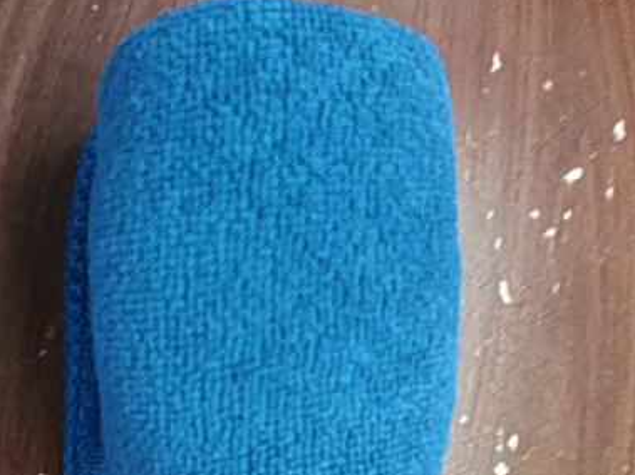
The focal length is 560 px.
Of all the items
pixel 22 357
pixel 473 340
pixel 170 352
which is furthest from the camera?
pixel 473 340

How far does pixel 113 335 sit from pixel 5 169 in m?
0.067

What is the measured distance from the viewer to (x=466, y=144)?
148mm

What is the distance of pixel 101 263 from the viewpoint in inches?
2.71

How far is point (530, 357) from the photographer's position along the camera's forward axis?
143 millimetres

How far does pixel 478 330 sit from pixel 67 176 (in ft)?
0.345

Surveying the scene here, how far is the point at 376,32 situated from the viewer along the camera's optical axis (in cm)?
7.2

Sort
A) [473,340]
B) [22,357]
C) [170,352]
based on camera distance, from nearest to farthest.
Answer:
1. [170,352]
2. [22,357]
3. [473,340]

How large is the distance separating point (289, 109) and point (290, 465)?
0.043 metres

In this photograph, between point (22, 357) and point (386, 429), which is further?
point (22, 357)

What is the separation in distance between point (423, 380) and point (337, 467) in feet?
0.053

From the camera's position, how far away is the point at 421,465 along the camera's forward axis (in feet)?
0.233

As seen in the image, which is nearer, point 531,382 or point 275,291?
point 275,291

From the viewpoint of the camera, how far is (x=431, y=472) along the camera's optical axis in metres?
0.073

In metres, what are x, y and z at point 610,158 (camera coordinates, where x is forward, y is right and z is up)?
(0.167, 0.096, 0.027)

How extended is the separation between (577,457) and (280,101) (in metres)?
0.135

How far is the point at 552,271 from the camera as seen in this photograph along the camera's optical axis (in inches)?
5.90

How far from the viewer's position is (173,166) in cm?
6.6

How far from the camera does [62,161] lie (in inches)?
4.50

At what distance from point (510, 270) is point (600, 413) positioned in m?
0.054

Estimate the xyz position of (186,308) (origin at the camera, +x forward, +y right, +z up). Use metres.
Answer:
(0.064, -0.015, -0.008)

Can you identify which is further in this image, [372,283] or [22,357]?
[22,357]

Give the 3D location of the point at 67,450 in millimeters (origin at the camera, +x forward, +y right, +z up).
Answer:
(99, -50, -42)
